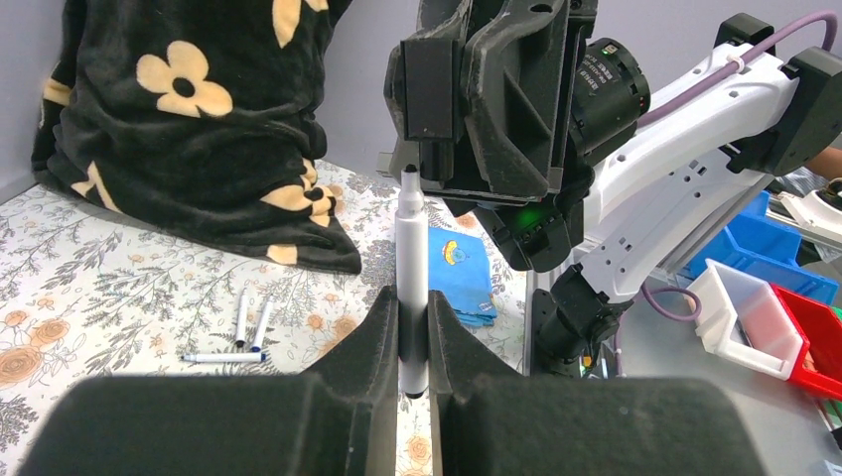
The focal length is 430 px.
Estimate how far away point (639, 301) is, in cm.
75.2
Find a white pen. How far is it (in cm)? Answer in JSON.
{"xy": [410, 215], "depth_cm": 11.4}
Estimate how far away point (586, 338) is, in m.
0.534
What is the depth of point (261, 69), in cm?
54.9
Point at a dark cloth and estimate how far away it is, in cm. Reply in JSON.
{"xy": [180, 138], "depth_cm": 52.9}
